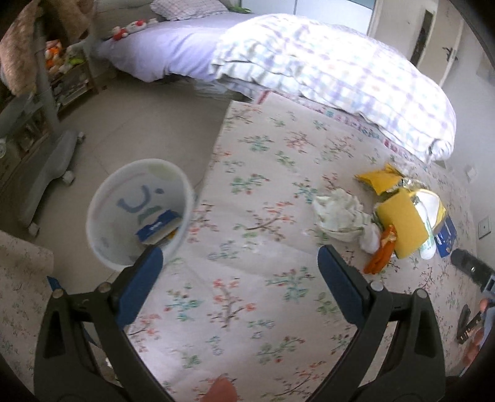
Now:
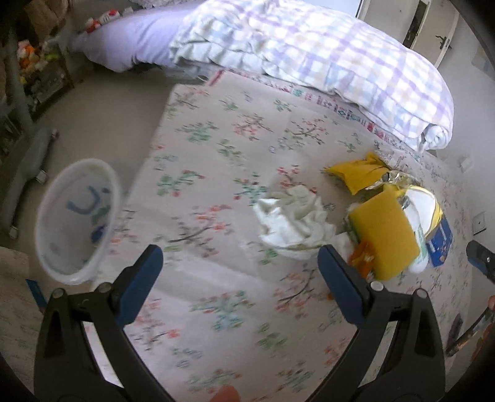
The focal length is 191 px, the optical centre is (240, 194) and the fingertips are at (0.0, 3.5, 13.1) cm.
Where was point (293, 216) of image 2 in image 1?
[343, 206]
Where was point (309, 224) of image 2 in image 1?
[353, 212]
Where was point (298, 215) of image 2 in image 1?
[345, 206]
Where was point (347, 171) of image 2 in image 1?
[372, 177]
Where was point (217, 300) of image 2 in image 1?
[287, 275]
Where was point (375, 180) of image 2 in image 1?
[393, 185]
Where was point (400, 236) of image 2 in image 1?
[413, 226]
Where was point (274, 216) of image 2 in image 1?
[329, 207]
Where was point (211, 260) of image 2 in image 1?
[281, 243]
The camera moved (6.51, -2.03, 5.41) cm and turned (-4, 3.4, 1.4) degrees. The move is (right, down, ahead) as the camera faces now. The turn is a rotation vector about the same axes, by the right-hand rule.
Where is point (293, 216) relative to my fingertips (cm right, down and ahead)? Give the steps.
In image 1: (343, 206)
Lens distortion: too large to triangulate
Estimated depth ~ 15.2 cm
Right of the camera ~ 4.4 cm
Down from the camera ~ 1.8 cm
From the fingertips = (right, down, depth) - fingertips = (4.4, 1.8, 15.2) - (0.0, 3.5, 13.1) = (4.4, -1.7, 2.1) cm
Between the fingers? no
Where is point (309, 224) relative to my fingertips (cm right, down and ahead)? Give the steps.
In image 1: (353, 212)
Lens distortion: too large to triangulate
Estimated depth ~ 15.1 cm
Right of the camera ~ 5.8 cm
Down from the camera ~ 2.5 cm
From the fingertips = (right, down, depth) - fingertips = (5.8, 2.5, 15.1) - (0.0, 3.5, 13.1) = (5.8, -1.0, 2.0) cm
Between the fingers? no
